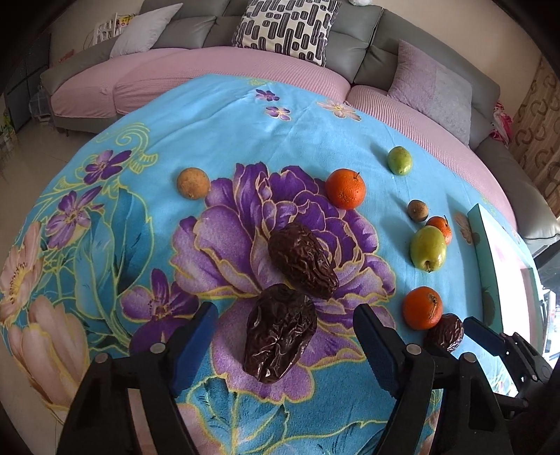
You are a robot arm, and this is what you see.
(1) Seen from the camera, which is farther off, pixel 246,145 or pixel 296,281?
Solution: pixel 246,145
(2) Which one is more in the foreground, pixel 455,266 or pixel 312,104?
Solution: pixel 455,266
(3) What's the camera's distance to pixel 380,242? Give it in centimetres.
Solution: 17.6
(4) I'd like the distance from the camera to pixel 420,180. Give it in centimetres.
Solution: 26.6
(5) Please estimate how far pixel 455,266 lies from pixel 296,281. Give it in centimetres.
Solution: 19.8
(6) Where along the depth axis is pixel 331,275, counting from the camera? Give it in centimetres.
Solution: 13.1
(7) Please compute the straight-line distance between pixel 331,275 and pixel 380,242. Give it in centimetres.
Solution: 7.5
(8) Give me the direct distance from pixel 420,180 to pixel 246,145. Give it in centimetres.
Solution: 25.3
